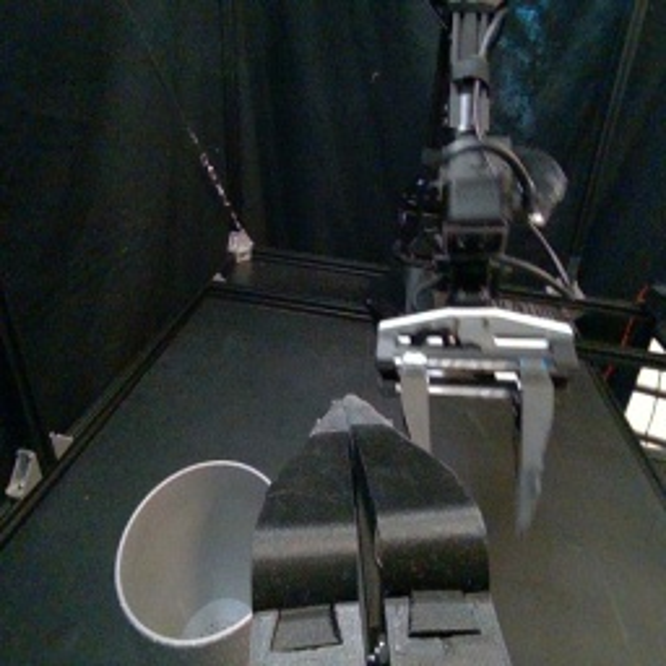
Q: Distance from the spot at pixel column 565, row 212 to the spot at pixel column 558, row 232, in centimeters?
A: They're about 3.8 cm apart.
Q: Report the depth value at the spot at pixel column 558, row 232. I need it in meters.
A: I'd estimate 0.955 m.
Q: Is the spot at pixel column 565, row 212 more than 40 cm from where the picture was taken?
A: yes
